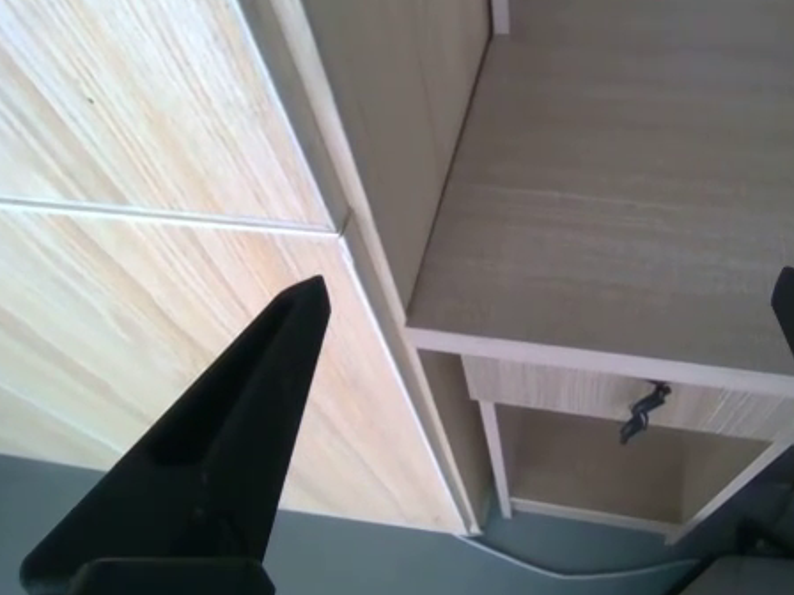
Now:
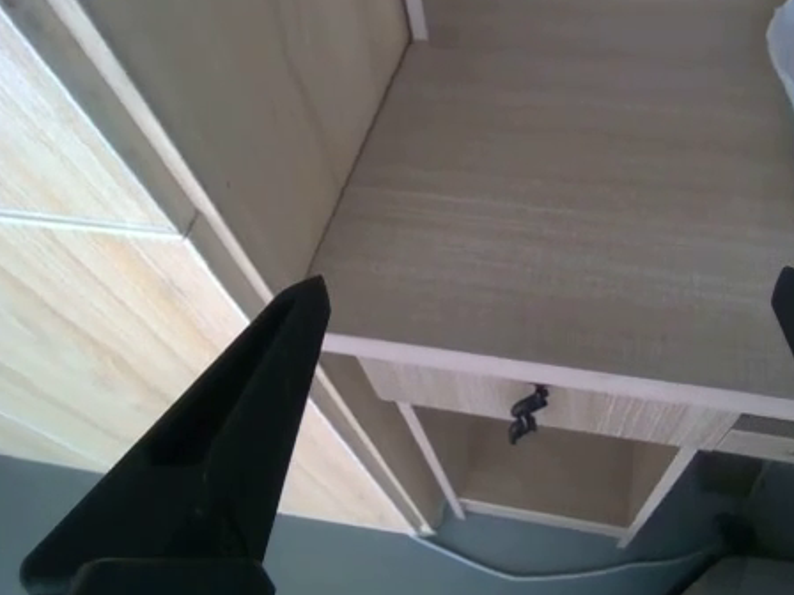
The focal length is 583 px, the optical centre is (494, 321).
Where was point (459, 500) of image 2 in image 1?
[510, 499]
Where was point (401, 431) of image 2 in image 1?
[474, 430]
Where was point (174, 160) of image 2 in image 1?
[343, 155]
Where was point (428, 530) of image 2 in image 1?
[476, 530]
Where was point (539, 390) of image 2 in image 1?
[660, 388]
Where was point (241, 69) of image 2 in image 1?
[389, 62]
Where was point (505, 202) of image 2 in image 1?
[612, 198]
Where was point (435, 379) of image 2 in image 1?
[540, 379]
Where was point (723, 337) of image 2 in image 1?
out of view
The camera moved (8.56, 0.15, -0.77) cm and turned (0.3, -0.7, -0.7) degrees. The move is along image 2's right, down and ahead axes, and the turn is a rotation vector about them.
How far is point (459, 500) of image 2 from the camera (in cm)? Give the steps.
Same point in image 1: (510, 499)
Lens distortion: small
Without the rotation = (510, 499) rotated by (-0.3, 0.7, 0.7) degrees = (515, 503)
Disparity in x = 515 - 459 = 56 px
Pixels from centre = 515 - 494 = 21 px
Depth = (focal length · move right - pixels from centre · move ahead) / disparity = (583 · 8.56 - 21 · (-0.77)) / 56 = (4990.48 - (-16.17)) / 56 = 5006.65 / 56 = 89.4 cm
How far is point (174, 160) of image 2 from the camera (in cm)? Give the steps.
Same point in image 1: (343, 155)
Lens distortion: small
Without the rotation = (343, 155) rotated by (-0.3, 0.7, 0.7) degrees = (353, 157)
Disparity in x = 353 - 174 = 179 px
Pixels from centre = 353 - 494 = -141 px
Depth = (focal length · move right - pixels from centre · move ahead) / disparity = (583 · 8.56 - (-141) · (-0.77)) / 179 = (4990.48 - 108.57) / 179 = 4881.91 / 179 = 27.3 cm
